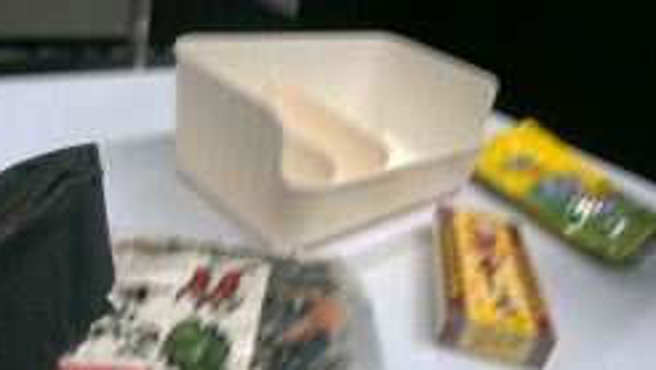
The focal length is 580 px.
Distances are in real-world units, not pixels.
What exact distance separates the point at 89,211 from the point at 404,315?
26.7 cm

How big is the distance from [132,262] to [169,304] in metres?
0.042

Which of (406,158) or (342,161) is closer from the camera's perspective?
(342,161)

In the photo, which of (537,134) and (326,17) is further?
(326,17)

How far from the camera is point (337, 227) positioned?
36.7 centimetres

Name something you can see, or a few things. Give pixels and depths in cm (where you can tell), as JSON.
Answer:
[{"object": "tray", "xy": [332, 137]}, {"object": "box", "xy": [492, 280], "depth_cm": 33.3}, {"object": "bag", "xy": [212, 350], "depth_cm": 22.5}]

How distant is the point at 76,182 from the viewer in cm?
7.8

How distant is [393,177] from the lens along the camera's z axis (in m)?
0.380

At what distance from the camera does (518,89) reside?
1207mm

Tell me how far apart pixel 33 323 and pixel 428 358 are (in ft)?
0.845

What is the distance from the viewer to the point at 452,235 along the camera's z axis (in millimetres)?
369

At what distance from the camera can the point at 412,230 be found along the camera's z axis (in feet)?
1.352

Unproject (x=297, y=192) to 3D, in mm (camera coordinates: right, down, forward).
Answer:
(-17, 4, 326)

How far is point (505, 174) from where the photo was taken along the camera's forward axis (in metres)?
0.495

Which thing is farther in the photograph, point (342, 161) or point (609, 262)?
point (609, 262)

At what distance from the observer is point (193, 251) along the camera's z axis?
0.950 ft

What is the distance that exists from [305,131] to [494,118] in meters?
0.357

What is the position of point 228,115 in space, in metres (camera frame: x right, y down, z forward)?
(-0.059, -0.041, 0.342)
